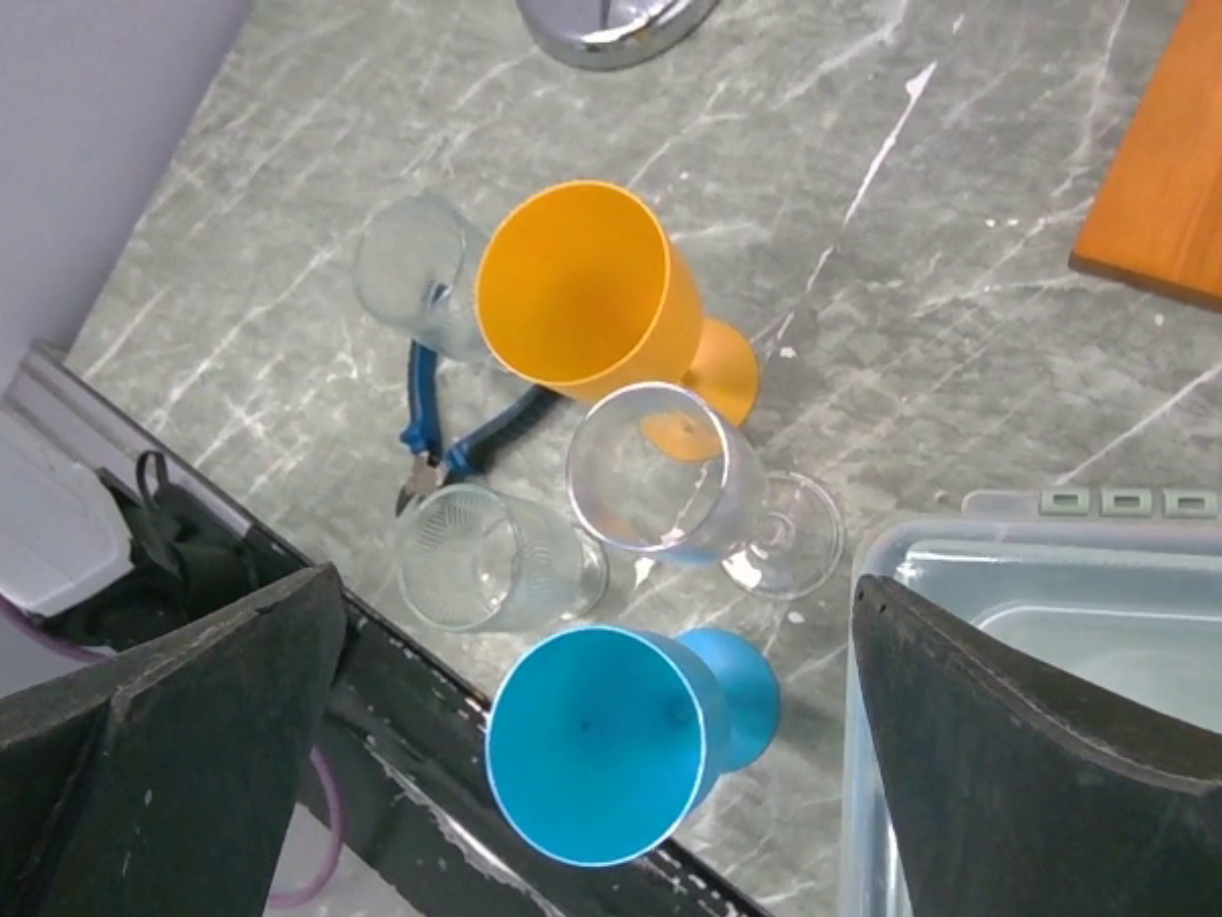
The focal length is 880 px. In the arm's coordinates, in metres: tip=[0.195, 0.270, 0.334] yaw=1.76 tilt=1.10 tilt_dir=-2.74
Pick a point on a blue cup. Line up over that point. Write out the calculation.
Blue cup: pixel (637, 711)
Spot straight below the gripper: (862, 628)
Offset right in the picture ≈ -0.093 m
Offset up in the picture ≈ -0.039 m
Picture right, in the arm's axes = (cos(yaw), sin(yaw)) = (cos(1.76), sin(1.76)) = (-0.188, 0.982)
Picture up, in the arm's axes = (-sin(yaw), cos(yaw)) = (-0.982, -0.188)
Move = offset right * picture right + offset up * picture up = -0.093 * (-0.188, 0.982) + (-0.039) * (-0.982, -0.188) = (0.056, -0.084) m
New position = tip + move = (0.195, 0.270) + (0.056, -0.084) = (0.251, 0.186) m
Distance to move = sqrt(0.056^2 + (-0.084)^2) = 0.101 m
Lined up to begin with (within 0.02 m)? 0.101 >= 0.02, so no
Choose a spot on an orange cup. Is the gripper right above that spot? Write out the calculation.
Orange cup: pixel (594, 324)
Spot straight below the gripper: (862, 628)
Offset right in the picture ≈ -0.103 m
Offset up in the picture ≈ 0.141 m
Picture right, in the arm's axes = (cos(yaw), sin(yaw)) = (cos(1.76), sin(1.76)) = (-0.188, 0.982)
Picture up, in the arm's axes = (-sin(yaw), cos(yaw)) = (-0.982, -0.188)
Move = offset right * picture right + offset up * picture up = -0.103 * (-0.188, 0.982) + 0.141 * (-0.982, -0.188) = (-0.119, -0.128) m
New position = tip + move = (0.195, 0.270) + (-0.119, -0.128) = (0.076, 0.142) m
Distance to move = sqrt((-0.119)^2 + (-0.128)^2) = 0.175 m
Lined up (within 0.02 m)? 0.175 >= 0.02, so no
